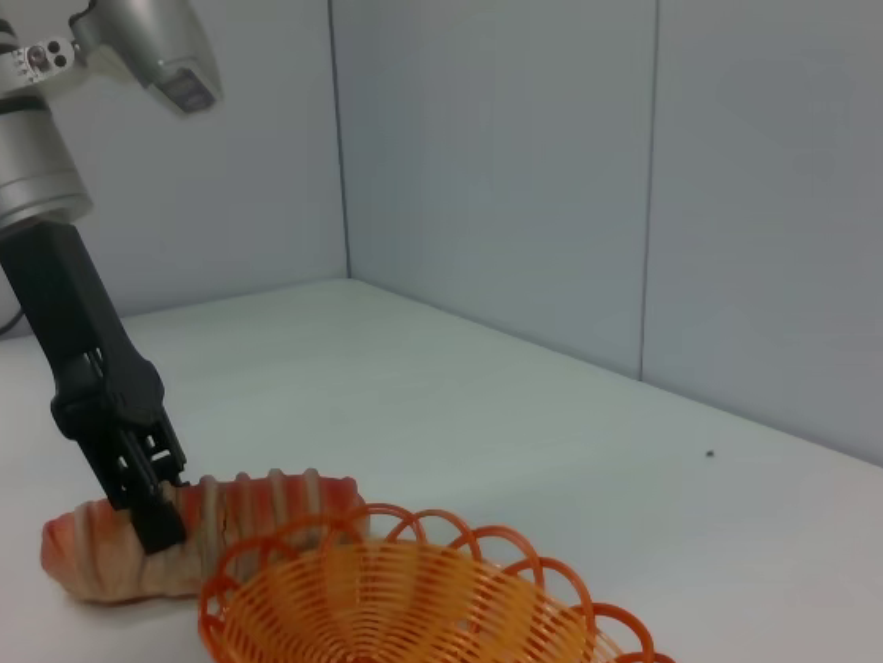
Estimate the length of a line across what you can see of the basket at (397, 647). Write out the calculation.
True span ≈ 14.7 cm
Opposite edges: (201, 632), (648, 632)
Apparent span = 648 − 201 = 447 px
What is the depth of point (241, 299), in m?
0.96
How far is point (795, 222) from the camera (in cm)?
54.2
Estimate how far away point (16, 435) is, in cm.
63.8
